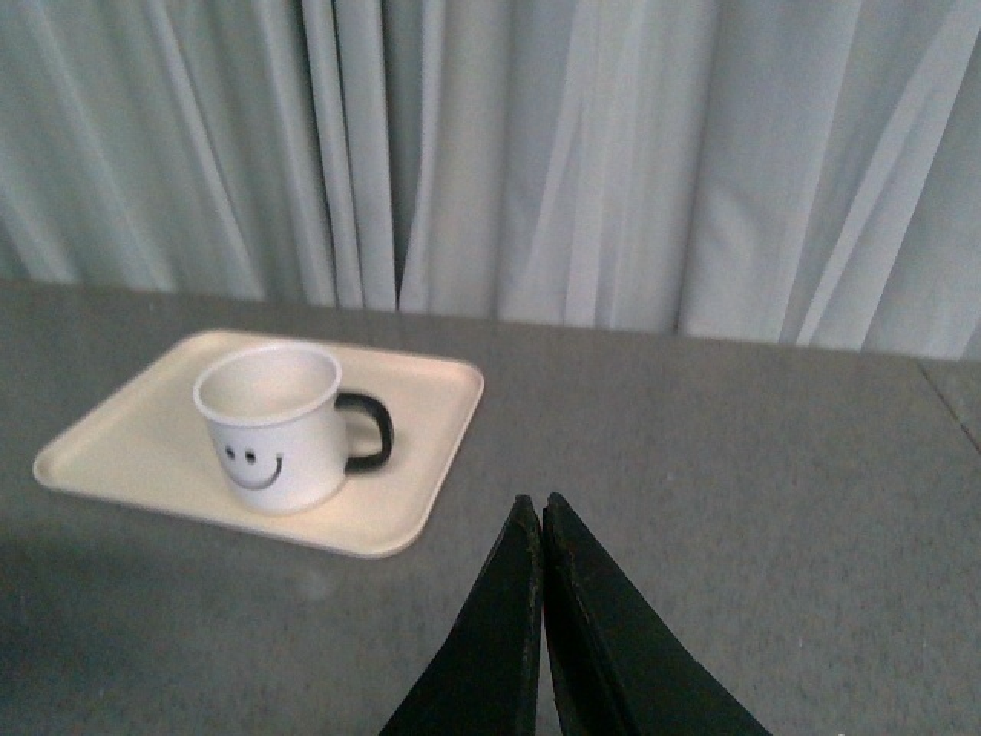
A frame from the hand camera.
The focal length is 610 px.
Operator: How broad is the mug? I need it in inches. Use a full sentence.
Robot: The width across the mug works out to 3.9 in.
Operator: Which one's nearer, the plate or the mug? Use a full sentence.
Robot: Of the plate and the mug, nearest the camera position is the mug.
